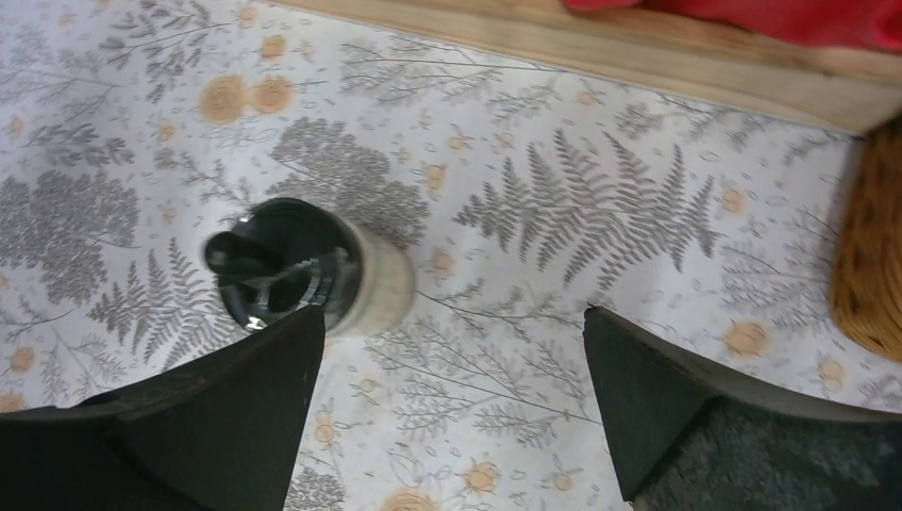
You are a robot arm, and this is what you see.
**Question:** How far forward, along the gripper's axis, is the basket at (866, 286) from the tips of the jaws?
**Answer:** The forward distance from the fingertips along the gripper's axis to the basket at (866, 286) is 1.9 inches.

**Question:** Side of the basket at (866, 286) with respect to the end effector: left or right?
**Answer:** To line up with the basket at (866, 286), the gripper must shift right.

